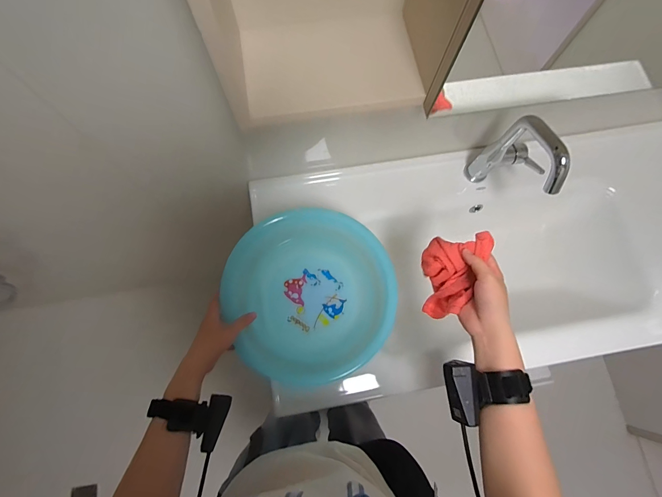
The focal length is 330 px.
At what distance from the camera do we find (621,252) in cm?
73.4

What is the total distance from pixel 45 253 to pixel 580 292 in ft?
5.08

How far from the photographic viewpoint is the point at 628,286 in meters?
0.71

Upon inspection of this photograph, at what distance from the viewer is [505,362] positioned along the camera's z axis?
1.274 feet

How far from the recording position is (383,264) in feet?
1.88

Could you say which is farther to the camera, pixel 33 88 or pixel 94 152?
pixel 94 152

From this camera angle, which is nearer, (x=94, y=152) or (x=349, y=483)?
(x=349, y=483)

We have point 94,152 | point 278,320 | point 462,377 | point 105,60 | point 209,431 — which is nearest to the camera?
point 462,377

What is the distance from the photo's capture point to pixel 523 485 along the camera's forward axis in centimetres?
34.2

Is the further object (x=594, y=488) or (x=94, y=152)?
(x=594, y=488)

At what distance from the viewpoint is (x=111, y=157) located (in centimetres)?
103.0

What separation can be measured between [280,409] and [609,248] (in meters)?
0.79

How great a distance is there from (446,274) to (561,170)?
242mm

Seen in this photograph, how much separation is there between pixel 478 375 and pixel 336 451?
10.27 inches

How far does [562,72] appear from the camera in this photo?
0.81m

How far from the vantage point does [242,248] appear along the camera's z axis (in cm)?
58.1

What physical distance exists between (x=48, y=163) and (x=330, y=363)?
940 millimetres

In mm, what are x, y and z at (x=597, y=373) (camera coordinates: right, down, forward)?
(1192, 556, 1464)

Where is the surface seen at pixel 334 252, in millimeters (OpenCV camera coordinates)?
(8, 7, 645)

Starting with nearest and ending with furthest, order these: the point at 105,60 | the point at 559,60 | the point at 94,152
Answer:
the point at 105,60
the point at 94,152
the point at 559,60

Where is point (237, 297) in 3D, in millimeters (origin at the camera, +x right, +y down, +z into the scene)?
(-167, 87, 585)

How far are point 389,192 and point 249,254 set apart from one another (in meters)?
0.34

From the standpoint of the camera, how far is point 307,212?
0.60 m
